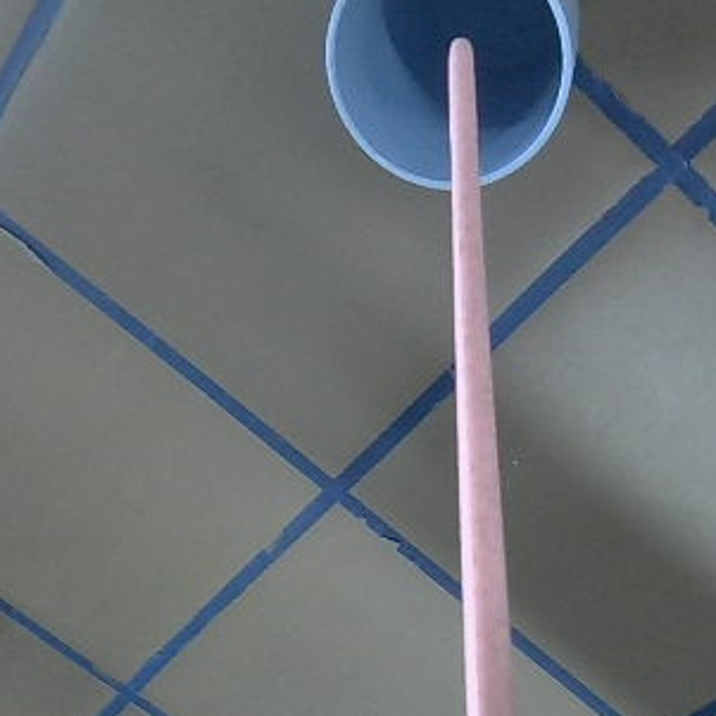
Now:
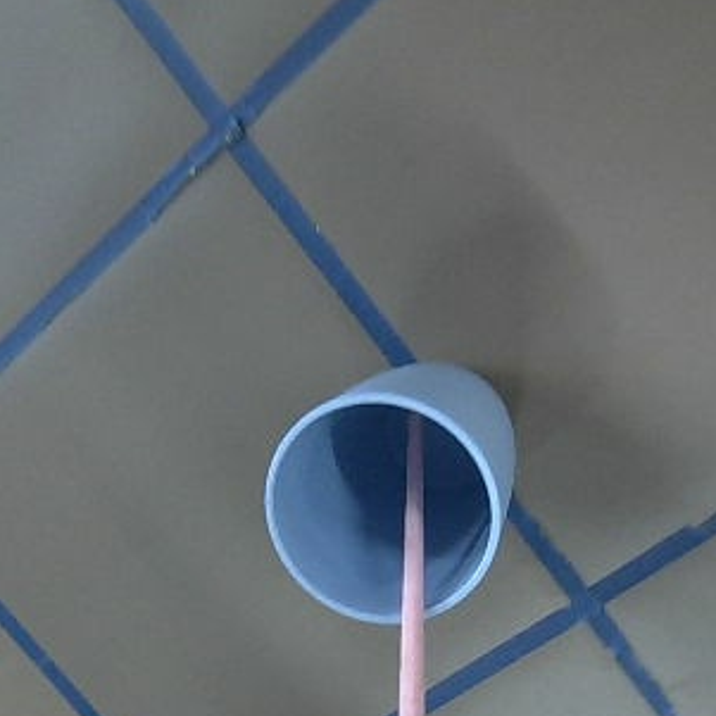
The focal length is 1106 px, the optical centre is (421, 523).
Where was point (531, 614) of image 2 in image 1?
[617, 189]
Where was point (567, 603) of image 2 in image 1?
[652, 167]
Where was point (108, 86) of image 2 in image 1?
out of view
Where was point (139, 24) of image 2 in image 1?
out of view
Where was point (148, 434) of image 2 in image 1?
[199, 75]
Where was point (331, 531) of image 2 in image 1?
[399, 114]
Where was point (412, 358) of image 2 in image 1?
out of view
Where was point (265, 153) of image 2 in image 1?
out of view
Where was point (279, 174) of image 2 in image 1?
out of view
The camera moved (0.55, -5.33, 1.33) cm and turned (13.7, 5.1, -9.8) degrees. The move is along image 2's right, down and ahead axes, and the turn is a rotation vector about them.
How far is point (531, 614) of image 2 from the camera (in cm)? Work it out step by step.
In image 1: (617, 189)
Lens distortion: small
Corrected for the turn = (617, 189) rotated by (-13.7, -5.1, 9.8) degrees = (540, 492)
Parallax in y = 492 - 614 = -122 px
Pixels from centre = 492 - 523 = -31 px
Depth = (focal length · move down - pixels from centre · move ahead) / parallax = (1106 · (-5.33) - (-31) · 1.33) / (-122) = (-5894.98 - (-41.23)) / (-122) = -5853.75 / (-122) = 48.0 cm
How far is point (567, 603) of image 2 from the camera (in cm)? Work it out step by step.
In image 1: (652, 167)
Lens distortion: small
Corrected for the turn = (652, 167) rotated by (-13.7, -5.1, 9.8) degrees = (575, 478)
Parallax in y = 478 - 603 = -125 px
Pixels from centre = 478 - 523 = -45 px
Depth = (focal length · move down - pixels from centre · move ahead) / parallax = (1106 · (-5.33) - (-45) · 1.33) / (-125) = (-5894.98 - (-59.85)) / (-125) = -5835.13 / (-125) = 46.7 cm
